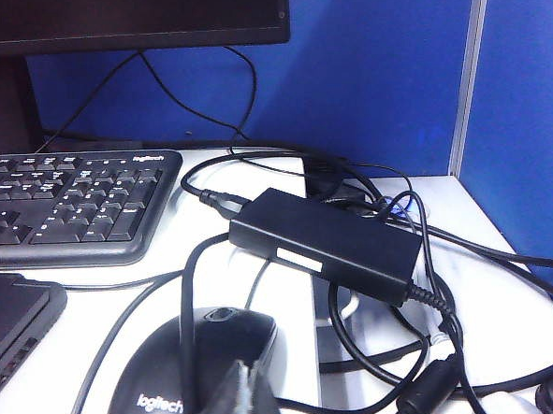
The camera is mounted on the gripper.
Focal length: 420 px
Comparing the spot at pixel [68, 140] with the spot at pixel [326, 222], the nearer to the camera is the spot at pixel [326, 222].
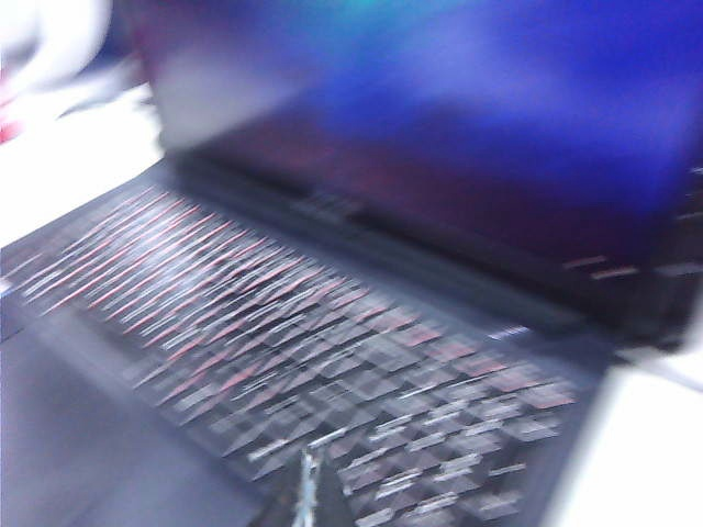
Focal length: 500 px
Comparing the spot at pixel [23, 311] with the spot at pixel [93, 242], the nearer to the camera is the spot at pixel [23, 311].
